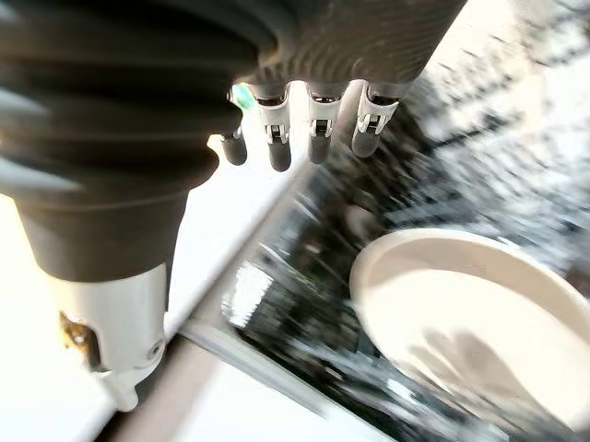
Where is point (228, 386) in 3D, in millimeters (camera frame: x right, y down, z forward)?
(-44, 127, 246)

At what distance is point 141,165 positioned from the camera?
51 mm

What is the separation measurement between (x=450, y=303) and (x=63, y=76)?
0.938 ft

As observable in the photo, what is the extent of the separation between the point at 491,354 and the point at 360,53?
0.267 meters

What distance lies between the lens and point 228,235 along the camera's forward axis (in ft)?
0.816

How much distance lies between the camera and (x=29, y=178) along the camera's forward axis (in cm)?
4.5

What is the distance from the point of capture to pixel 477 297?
240mm

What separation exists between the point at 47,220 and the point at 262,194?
0.749ft

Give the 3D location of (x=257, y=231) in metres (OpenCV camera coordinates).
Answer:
(-0.021, -0.003, 0.264)

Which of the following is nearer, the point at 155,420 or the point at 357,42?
the point at 357,42

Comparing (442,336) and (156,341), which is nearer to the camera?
(156,341)

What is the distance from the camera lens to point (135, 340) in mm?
75

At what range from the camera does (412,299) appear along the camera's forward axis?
0.264 m

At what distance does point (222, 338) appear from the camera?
0.241 m

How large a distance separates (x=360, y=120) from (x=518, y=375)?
0.776ft

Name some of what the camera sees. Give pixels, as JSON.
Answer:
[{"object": "racked plate", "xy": [470, 322]}]

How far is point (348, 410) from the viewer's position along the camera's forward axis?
331 mm

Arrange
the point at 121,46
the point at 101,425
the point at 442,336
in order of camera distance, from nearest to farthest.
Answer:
the point at 121,46
the point at 101,425
the point at 442,336
